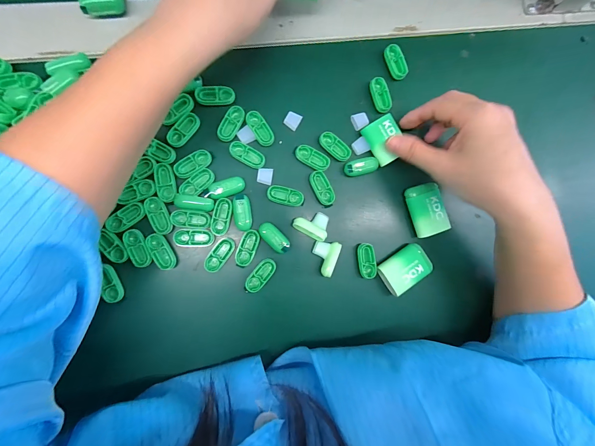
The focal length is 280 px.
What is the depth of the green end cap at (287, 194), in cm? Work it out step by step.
Endpoints: (266, 191), (304, 200)
Actual size: about 3.6 cm
Size in pixels = sqrt((304 - 266)^2 + (200 - 191)^2) = 39 px
Depth = focal length * actual size / size in pixels = 280 * 3.6 / 39 = 25.8 cm
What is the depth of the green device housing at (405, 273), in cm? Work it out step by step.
Endpoints: (384, 283), (426, 254)
Actual size: about 5.0 cm
Size in pixels = sqrt((426 - 384)^2 + (283 - 254)^2) = 51 px
Depth = focal length * actual size / size in pixels = 280 * 5.0 / 51 = 27.5 cm
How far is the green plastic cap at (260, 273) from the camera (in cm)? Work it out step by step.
Endpoints: (273, 260), (247, 292)
Actual size: about 3.8 cm
Size in pixels = sqrt((273 - 247)^2 + (292 - 260)^2) = 41 px
Depth = focal length * actual size / size in pixels = 280 * 3.8 / 41 = 26.0 cm
